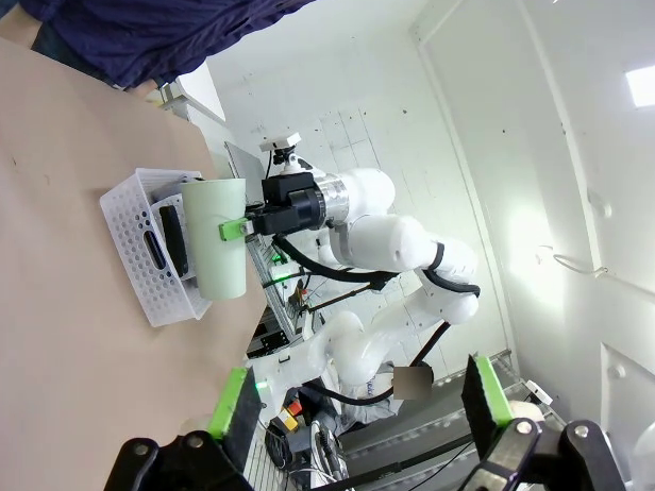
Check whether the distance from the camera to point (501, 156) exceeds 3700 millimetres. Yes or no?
no
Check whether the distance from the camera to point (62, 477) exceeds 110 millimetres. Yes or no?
yes
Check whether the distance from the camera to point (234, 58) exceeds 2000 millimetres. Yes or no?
yes
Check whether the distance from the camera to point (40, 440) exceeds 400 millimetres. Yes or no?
no
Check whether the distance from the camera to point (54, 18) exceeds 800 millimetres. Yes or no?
no
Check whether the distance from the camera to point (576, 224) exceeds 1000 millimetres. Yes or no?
yes
